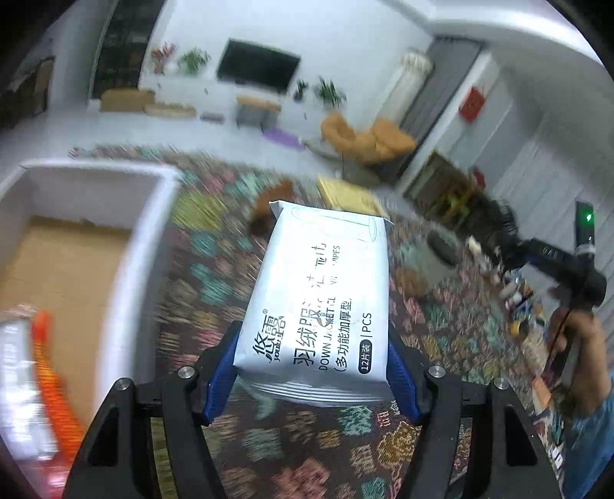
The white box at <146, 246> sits 16.8 cm from the camera.
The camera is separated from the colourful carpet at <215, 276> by 30.3 cm.
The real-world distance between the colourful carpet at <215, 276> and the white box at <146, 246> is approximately 13.9 cm.
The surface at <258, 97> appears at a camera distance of 208.2 cm.
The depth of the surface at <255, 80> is 201.0 cm.
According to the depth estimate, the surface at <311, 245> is 11.9 cm from the camera.
